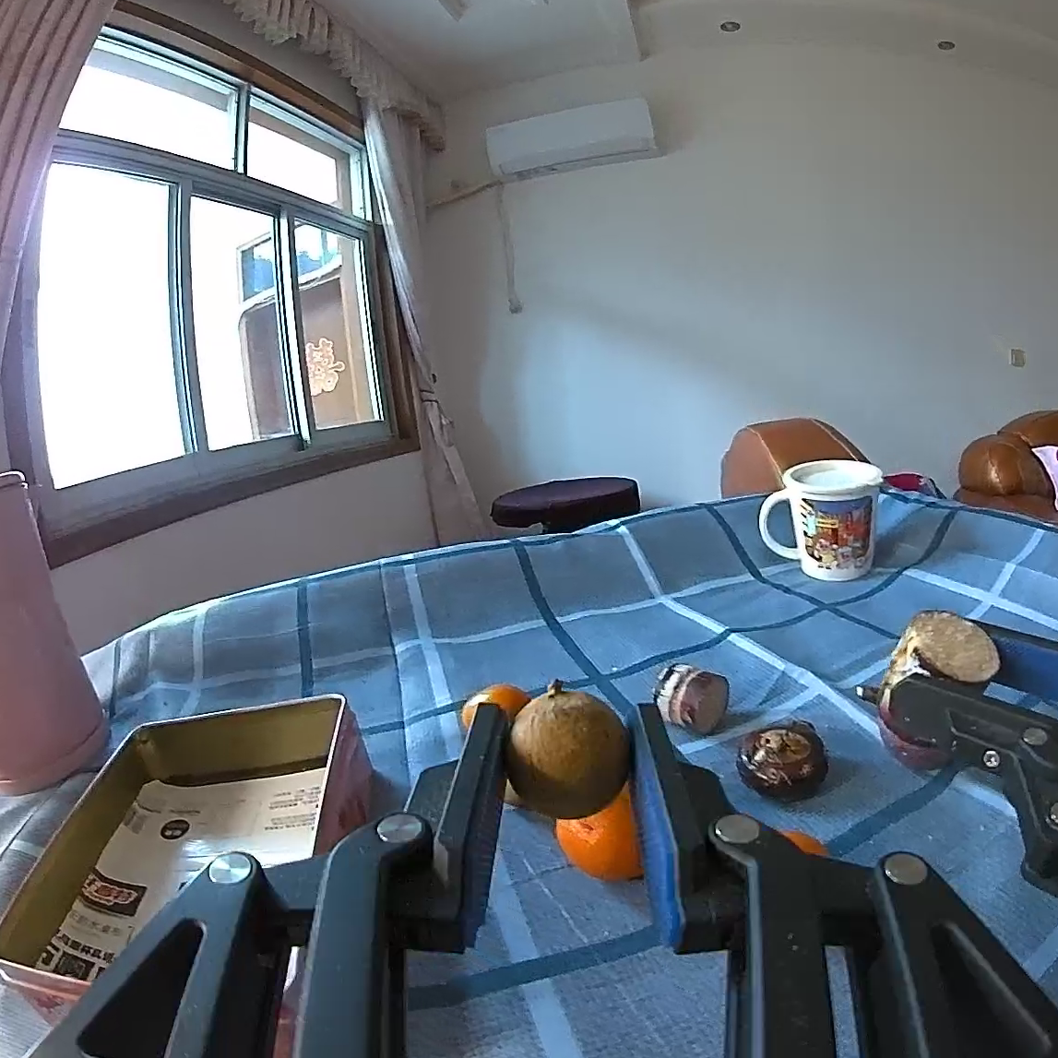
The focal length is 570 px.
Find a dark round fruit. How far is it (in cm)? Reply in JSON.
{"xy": [783, 760], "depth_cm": 22.8}
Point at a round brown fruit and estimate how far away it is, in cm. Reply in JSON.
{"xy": [567, 755], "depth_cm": 10.1}
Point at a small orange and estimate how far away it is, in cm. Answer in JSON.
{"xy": [599, 843], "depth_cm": 19.1}
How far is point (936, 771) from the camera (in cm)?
21.8
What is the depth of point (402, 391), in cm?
239.9
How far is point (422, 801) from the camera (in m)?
0.089
